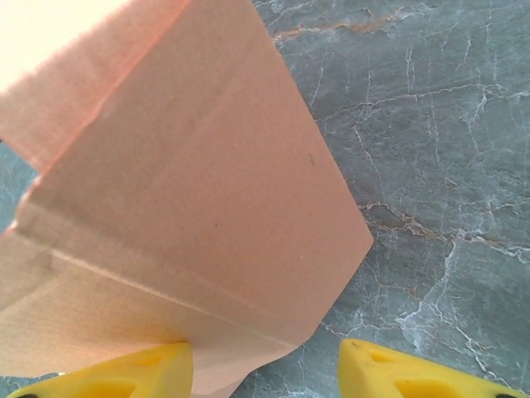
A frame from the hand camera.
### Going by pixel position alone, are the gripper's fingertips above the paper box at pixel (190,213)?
no

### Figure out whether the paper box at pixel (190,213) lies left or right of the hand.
left

